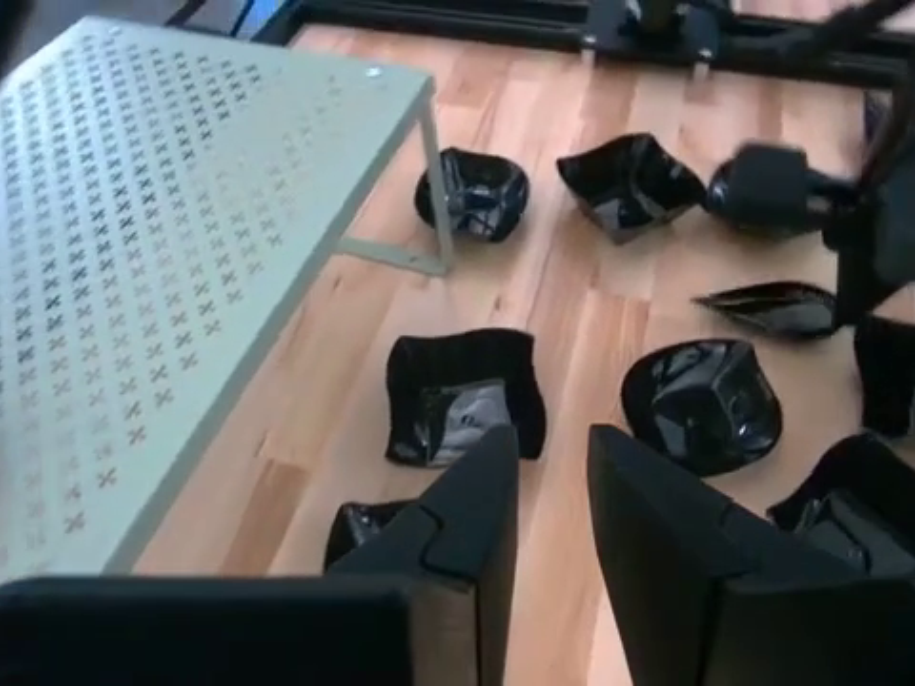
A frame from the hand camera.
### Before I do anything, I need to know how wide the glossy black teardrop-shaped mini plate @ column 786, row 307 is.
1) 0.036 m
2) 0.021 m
1

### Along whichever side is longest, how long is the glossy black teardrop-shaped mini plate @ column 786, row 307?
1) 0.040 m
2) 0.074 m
2

